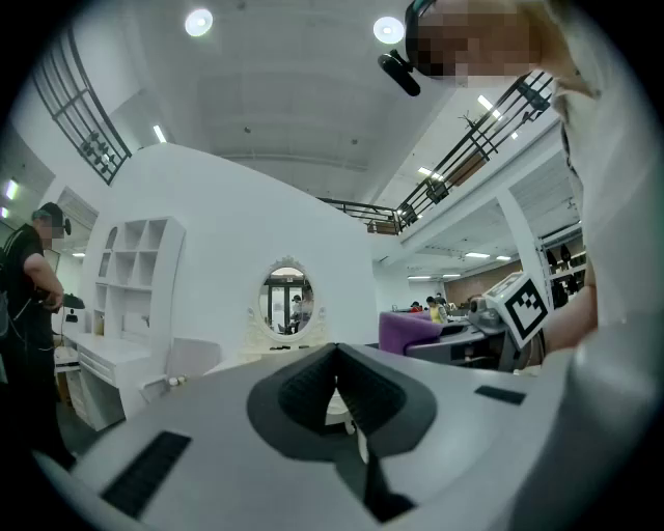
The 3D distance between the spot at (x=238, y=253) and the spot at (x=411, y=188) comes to 5.23 m.
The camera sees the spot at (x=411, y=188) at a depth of 4.41 m.
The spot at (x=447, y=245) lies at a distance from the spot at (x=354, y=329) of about 3.49 m.
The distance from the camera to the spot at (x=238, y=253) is 1.24 m.
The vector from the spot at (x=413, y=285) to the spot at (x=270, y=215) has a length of 5.13 m.
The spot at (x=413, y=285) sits 5.03 m from the camera.
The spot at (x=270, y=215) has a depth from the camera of 1.40 m.
